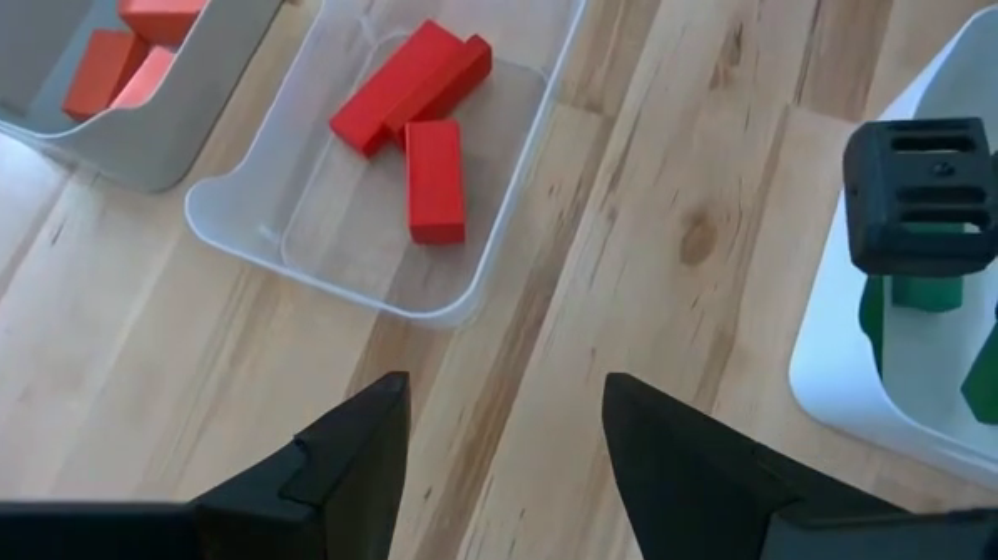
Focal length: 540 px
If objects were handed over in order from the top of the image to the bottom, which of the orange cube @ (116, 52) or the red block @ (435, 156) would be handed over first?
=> The orange cube.
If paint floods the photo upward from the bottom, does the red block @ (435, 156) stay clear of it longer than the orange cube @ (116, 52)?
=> No.
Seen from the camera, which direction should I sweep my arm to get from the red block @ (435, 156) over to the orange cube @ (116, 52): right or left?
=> Left.
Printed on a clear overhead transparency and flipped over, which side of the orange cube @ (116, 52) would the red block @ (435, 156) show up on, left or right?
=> Left.
